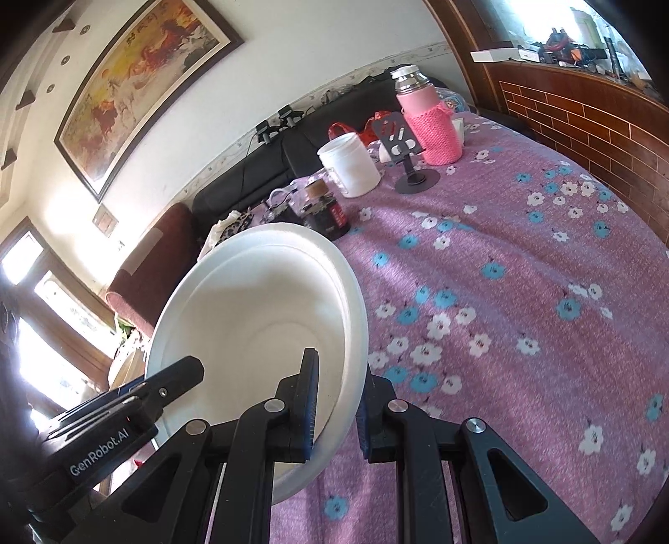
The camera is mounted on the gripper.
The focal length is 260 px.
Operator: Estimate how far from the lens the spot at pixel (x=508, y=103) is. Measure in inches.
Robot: Approx. 30.7 in.
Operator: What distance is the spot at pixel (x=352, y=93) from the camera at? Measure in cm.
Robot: Approx. 119.8 cm.
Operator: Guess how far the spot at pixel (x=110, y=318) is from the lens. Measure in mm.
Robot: Approx. 2463 mm.
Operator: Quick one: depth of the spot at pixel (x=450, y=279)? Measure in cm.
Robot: Approx. 24.6 cm.
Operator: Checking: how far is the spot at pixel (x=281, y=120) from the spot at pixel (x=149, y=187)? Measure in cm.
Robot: Approx. 126.3 cm.
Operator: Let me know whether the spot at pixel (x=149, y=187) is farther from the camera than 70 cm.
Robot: Yep.
